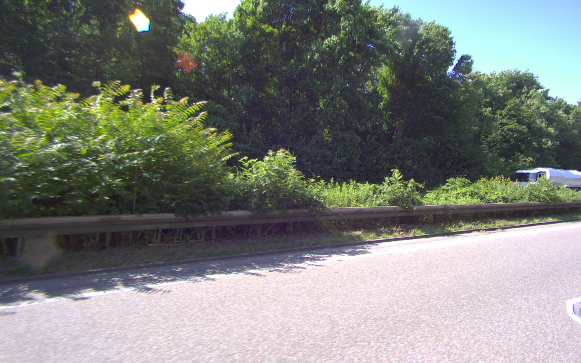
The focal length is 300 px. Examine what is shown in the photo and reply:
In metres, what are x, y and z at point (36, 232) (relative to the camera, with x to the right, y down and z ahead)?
(-4.20, 0.76, 4.88)

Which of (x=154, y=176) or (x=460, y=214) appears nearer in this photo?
(x=154, y=176)

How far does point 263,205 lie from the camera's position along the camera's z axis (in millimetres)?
6758

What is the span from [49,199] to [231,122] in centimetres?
1998

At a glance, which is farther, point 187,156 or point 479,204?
point 479,204

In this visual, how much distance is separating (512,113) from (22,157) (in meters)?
65.5

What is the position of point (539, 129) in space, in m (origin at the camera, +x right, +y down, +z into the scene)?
(40.40, -8.61, 48.78)

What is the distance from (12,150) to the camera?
5.13 m

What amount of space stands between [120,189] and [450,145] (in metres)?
36.7

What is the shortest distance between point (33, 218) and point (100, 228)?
3.08 ft

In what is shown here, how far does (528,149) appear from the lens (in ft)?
161

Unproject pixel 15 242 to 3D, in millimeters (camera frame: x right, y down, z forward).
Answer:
(-5076, 1031, 5455)

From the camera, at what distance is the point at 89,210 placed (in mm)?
5225

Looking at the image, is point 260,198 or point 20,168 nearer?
point 20,168

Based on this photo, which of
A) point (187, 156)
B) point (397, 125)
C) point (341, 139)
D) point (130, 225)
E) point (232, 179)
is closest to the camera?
point (130, 225)

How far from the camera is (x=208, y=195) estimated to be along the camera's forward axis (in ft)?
20.8

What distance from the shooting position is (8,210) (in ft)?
15.7

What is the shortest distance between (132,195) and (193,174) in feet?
3.78

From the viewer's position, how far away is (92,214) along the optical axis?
5227 millimetres

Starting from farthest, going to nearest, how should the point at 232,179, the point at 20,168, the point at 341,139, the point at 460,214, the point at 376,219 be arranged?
the point at 341,139, the point at 460,214, the point at 376,219, the point at 232,179, the point at 20,168

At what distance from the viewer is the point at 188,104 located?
585 centimetres

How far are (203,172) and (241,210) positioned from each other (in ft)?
3.81

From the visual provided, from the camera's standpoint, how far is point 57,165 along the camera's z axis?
15.3ft
